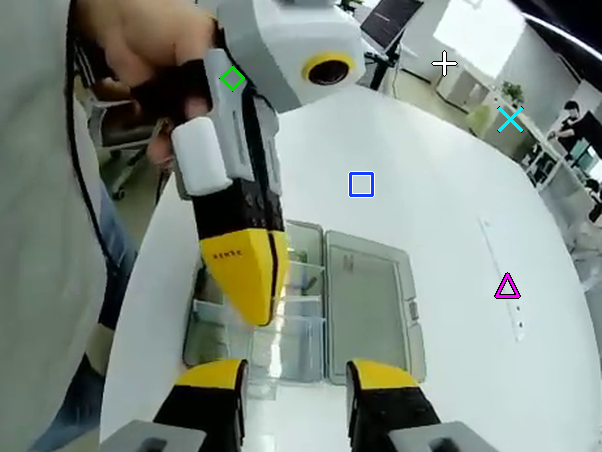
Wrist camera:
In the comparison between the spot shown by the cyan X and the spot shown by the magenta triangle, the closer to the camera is the spot shown by the magenta triangle.
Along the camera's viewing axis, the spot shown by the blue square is 443 millimetres out.
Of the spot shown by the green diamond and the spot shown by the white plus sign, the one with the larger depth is the spot shown by the white plus sign.
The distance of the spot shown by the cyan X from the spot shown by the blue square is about 3856 millimetres.
